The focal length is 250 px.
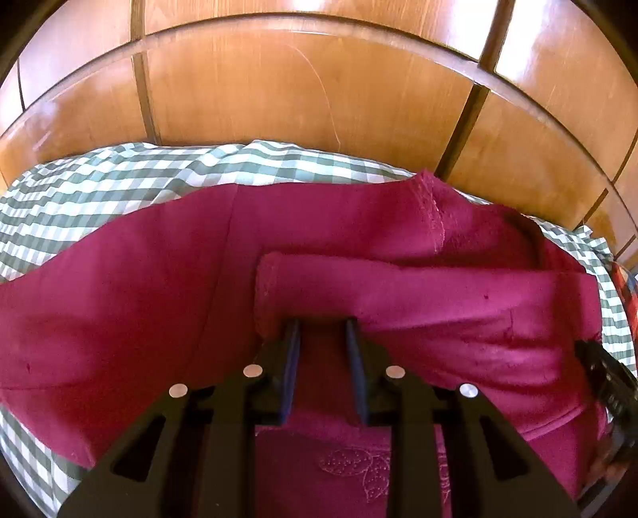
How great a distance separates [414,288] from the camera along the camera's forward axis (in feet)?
0.407

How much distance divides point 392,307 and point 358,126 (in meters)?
0.238

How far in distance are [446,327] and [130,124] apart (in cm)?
45.0

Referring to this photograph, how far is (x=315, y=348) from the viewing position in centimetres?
11.1

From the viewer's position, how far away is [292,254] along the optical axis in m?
0.128

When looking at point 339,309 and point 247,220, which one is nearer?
point 339,309

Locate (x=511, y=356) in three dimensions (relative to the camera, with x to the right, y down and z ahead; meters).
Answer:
(0.121, 0.057, 0.111)

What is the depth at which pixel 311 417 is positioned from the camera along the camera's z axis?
0.092 metres

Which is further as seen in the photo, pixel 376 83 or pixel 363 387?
pixel 376 83

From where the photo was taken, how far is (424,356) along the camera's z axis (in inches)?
4.45

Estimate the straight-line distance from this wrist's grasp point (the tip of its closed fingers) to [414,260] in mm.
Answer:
73

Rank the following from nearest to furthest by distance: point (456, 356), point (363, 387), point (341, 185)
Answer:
point (363, 387) → point (456, 356) → point (341, 185)

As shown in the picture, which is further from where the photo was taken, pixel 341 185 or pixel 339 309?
pixel 341 185

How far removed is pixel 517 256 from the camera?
15.6 cm

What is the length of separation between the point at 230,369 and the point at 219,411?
0.140ft

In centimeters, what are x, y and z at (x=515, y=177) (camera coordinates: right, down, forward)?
(31.0, -13.8, 27.4)

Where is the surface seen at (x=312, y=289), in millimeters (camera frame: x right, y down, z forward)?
(-3, 12, 118)

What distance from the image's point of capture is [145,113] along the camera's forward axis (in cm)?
23.2

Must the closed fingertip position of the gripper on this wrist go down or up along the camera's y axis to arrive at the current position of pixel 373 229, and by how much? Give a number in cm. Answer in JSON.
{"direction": "up", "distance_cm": 5.8}

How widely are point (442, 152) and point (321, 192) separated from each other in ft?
0.722

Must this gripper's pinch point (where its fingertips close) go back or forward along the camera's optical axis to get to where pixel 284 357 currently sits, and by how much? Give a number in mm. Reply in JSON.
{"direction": "back", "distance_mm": 44}

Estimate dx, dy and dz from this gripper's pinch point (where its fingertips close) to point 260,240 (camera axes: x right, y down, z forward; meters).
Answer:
(-0.034, -0.049, 0.012)

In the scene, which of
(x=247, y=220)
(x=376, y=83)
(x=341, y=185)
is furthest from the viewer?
(x=376, y=83)

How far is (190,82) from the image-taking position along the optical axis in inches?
8.26

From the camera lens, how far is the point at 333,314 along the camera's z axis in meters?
0.118

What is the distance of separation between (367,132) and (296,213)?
18.9 centimetres

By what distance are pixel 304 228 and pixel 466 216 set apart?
12.7 cm
